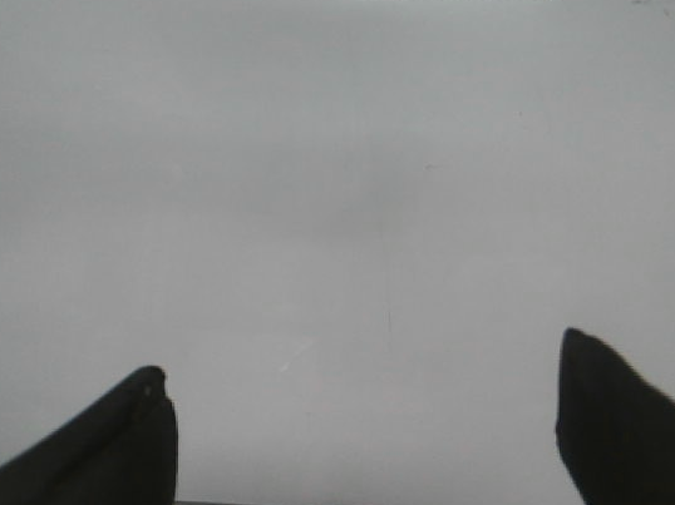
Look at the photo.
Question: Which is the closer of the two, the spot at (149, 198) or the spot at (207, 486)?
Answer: The spot at (149, 198).

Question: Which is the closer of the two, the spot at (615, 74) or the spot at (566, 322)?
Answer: The spot at (615, 74).

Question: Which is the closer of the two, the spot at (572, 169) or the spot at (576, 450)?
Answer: The spot at (576, 450).

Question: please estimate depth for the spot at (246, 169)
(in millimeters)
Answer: 343 mm.

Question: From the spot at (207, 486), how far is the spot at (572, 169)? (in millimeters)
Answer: 316 mm.

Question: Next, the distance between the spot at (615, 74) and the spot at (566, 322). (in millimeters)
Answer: 144 mm.

